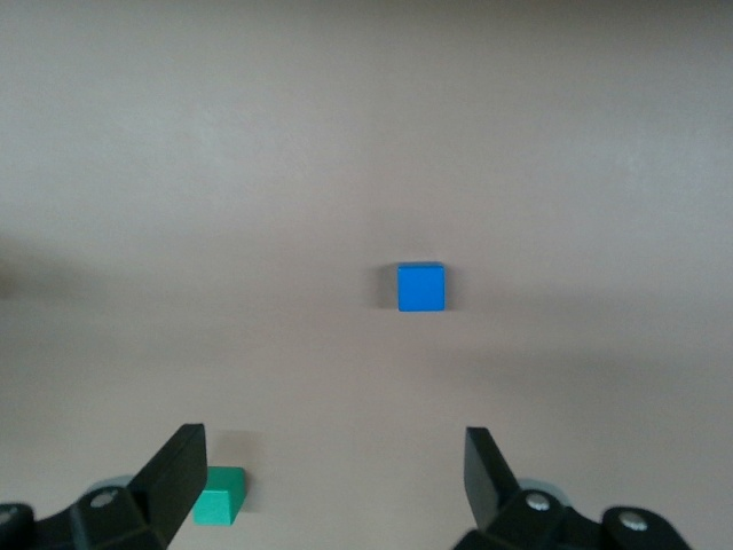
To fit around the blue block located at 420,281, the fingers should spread 2.0 inches.
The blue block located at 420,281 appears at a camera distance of 18.8 inches.
